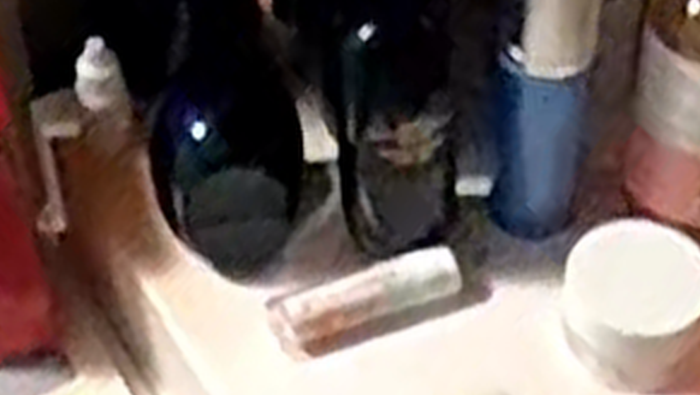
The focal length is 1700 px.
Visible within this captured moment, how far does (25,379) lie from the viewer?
684 mm

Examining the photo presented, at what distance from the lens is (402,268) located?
0.626 m

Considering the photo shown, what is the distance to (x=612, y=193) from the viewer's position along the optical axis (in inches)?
25.71

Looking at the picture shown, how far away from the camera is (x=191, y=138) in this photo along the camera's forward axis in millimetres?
606

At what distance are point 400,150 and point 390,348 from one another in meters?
0.077

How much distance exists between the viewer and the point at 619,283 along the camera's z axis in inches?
23.88

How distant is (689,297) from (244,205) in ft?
0.517

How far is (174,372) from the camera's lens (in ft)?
2.224

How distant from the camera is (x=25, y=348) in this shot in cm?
68.5

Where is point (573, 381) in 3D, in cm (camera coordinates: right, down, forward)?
(7.8, 6.5, 61.0)

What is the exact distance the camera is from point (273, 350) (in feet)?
2.021

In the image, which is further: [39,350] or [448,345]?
[39,350]

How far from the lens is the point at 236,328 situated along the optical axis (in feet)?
2.038

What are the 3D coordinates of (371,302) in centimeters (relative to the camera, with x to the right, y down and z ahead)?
(0.8, 3.8, 62.2)

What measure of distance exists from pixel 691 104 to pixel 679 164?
0.027m

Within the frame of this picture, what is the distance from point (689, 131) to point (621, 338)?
0.076 metres

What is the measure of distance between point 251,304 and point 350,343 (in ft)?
0.126

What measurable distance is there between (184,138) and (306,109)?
0.309ft

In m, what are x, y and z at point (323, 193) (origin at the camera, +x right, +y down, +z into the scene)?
(-0.010, -0.001, 0.667)

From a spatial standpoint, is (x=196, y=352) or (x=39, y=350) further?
(x=39, y=350)
